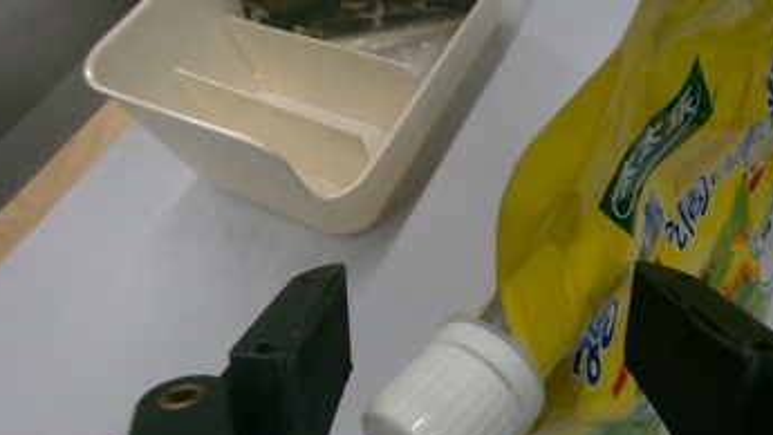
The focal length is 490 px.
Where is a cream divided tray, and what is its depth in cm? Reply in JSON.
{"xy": [303, 135], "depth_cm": 26.0}
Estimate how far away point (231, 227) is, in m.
0.29
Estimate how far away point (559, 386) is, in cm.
11.4
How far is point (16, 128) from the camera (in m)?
1.24
